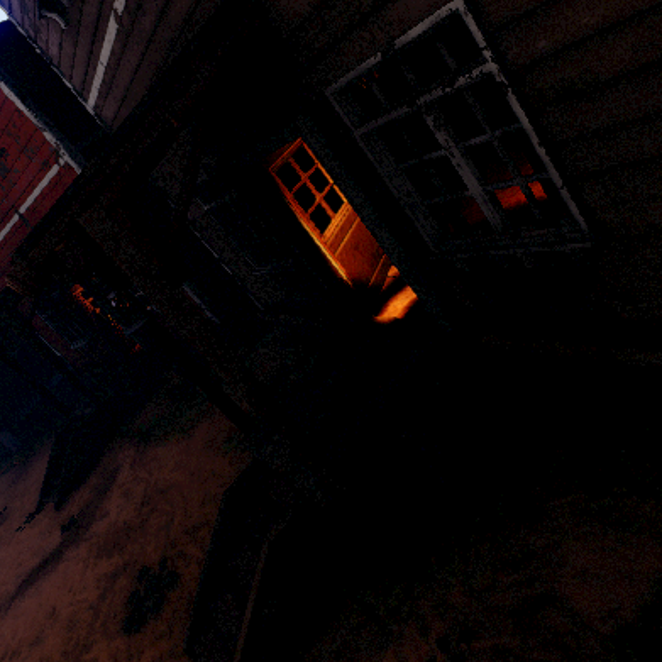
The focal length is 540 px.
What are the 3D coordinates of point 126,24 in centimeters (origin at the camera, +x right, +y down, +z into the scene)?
(-197, -297, 506)

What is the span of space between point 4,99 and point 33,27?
257 centimetres

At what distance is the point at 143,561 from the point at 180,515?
72 centimetres

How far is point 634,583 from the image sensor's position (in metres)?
3.44

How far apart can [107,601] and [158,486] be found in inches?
64.3

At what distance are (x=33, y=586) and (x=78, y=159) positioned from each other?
7.10 metres

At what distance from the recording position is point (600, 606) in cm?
348

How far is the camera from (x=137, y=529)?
318 inches

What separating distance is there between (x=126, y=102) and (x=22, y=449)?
47.4 ft

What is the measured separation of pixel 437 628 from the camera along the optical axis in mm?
4049

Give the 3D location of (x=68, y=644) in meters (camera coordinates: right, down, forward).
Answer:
(-3.28, 3.89, 7.16)

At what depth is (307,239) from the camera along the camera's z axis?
5.93 meters

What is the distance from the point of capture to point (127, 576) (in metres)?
7.44

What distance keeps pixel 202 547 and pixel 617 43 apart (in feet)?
21.3

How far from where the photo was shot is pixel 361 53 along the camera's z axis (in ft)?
10.6

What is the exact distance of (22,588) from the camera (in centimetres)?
942

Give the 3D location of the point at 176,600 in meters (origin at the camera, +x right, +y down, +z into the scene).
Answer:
(-1.74, 3.01, 6.40)

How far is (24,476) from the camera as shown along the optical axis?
15.2 metres
